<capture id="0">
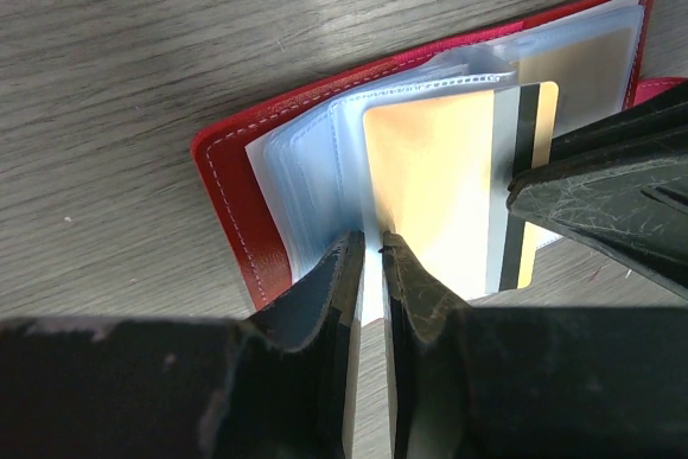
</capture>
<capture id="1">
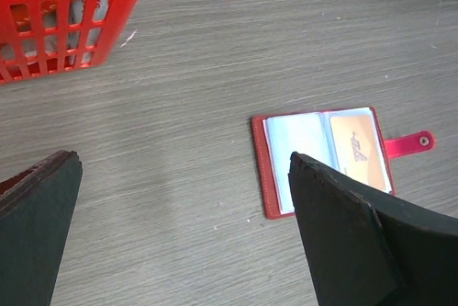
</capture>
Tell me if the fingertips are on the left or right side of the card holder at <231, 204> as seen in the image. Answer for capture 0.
right
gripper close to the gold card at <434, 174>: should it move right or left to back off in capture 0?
left
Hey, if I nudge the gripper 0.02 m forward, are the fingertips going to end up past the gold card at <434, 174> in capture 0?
Yes
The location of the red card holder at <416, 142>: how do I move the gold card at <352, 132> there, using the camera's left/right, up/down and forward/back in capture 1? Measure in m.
right 0.069, down 0.011, back 0.003
